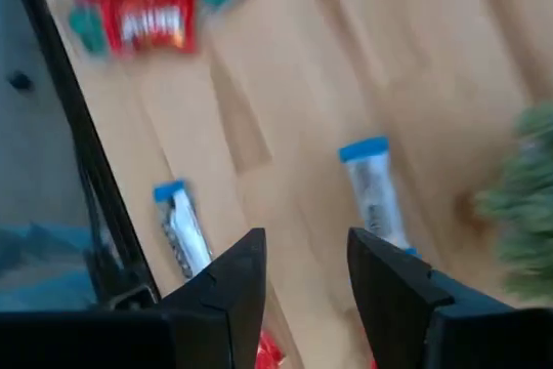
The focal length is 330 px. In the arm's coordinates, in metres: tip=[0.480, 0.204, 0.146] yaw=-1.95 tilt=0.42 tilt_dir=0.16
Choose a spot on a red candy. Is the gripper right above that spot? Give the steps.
Red candy: pixel (146, 24)
Spot straight below the gripper: (339, 209)
Error right in the image: about -0.145 m
Error up in the image: about 0.142 m
Image right, in the arm's axes = (cos(yaw), sin(yaw)) = (cos(-1.95), sin(-1.95)) = (-0.370, -0.929)
Image up, in the arm's axes = (-sin(yaw), cos(yaw)) = (0.929, -0.370)
Move = error right * image right + error up * image up = -0.145 * (-0.370, -0.929) + 0.142 * (0.929, -0.370) = (0.186, 0.082) m
New position = tip + move = (0.480, 0.204) + (0.186, 0.082) = (0.666, 0.286) m
Distance to move = sqrt(0.186^2 + 0.082^2) = 0.203 m
Lined up (within 0.02 m)? 0.203 >= 0.02, so no
